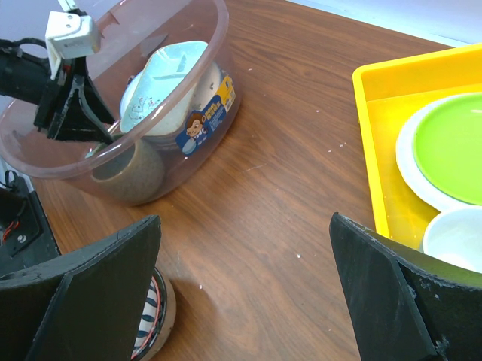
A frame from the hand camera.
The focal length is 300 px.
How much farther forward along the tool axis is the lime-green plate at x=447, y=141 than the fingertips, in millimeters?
188 mm
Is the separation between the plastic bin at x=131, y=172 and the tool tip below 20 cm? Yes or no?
no
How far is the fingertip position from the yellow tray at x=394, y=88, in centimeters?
39.8 cm
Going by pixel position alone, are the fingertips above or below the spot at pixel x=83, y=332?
above
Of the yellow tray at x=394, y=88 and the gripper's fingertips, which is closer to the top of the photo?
the yellow tray at x=394, y=88
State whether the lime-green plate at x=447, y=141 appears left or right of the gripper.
right
